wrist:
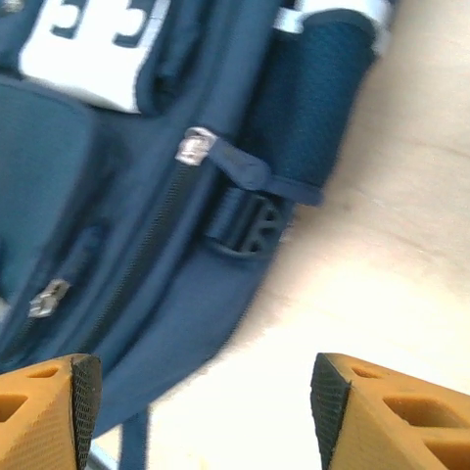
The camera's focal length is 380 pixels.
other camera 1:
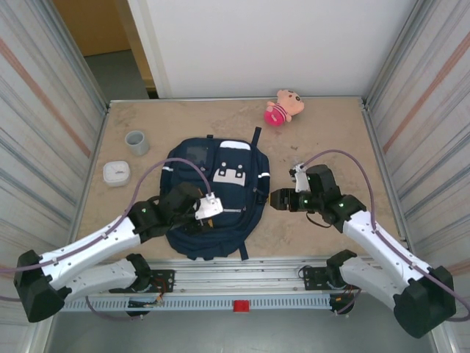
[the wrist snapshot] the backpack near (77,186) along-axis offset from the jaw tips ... 10.4 cm
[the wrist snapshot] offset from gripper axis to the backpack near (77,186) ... left 6.2 cm and up 1.4 cm
